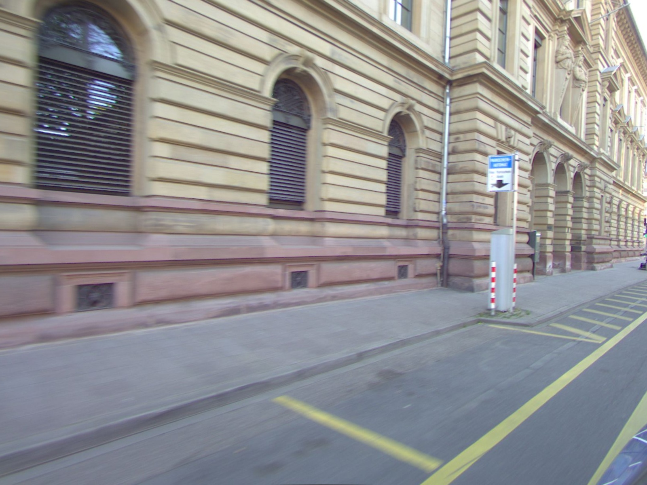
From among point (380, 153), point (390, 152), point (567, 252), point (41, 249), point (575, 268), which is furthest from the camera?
point (575, 268)

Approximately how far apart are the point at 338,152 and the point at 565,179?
14.4m

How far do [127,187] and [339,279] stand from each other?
417 centimetres

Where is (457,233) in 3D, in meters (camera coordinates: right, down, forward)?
(3.68, -0.25, 10.98)

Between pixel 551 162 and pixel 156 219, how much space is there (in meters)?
15.5

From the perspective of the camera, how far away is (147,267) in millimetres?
5536

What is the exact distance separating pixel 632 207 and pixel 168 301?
39020mm

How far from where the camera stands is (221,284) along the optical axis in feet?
20.4

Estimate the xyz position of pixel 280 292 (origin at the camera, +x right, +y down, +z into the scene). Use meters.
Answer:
(-0.76, 0.86, 7.09)

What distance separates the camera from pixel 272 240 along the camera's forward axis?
7.00m

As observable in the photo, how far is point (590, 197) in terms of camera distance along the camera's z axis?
20282 mm

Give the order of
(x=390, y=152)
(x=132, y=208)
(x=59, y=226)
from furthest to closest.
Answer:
1. (x=390, y=152)
2. (x=132, y=208)
3. (x=59, y=226)

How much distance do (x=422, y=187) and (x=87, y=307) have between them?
8122 mm

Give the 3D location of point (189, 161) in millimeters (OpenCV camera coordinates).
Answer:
(-1995, -1173, 5978)

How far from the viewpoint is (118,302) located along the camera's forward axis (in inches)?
208

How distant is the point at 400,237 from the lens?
10451 millimetres

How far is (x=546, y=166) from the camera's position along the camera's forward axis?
16.0 meters

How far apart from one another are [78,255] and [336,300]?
455cm

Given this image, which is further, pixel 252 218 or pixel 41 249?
pixel 252 218

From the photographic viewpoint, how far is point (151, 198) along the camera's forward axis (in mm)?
5489

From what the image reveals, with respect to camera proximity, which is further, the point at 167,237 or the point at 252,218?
the point at 252,218

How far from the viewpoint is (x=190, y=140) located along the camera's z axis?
5.93 meters

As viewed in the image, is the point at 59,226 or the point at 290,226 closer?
the point at 59,226
